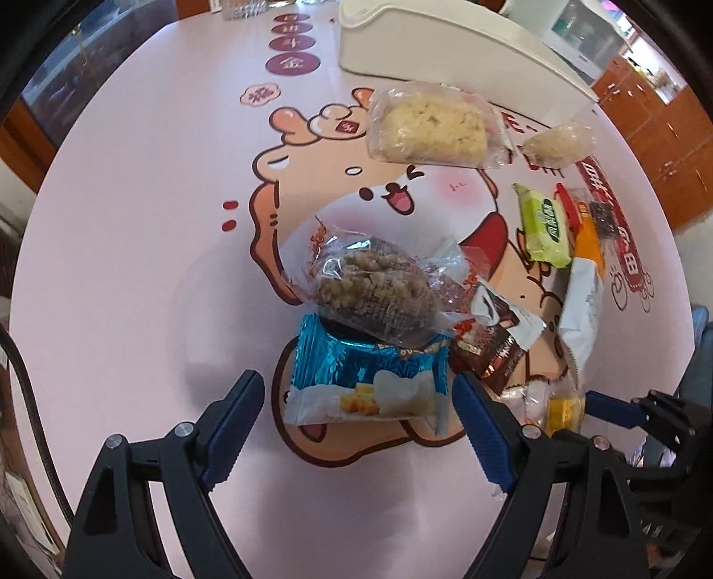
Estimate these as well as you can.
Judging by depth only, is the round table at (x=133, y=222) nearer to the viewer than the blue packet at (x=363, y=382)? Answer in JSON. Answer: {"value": false}
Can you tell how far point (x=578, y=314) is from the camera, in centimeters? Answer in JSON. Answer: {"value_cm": 12.7}
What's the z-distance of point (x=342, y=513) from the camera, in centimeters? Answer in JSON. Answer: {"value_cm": 11.3}
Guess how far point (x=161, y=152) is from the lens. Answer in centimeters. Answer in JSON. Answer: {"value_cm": 14.8}
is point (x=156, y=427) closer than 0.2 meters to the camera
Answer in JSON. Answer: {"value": true}
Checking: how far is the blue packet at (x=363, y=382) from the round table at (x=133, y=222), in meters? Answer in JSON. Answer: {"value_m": 0.176}
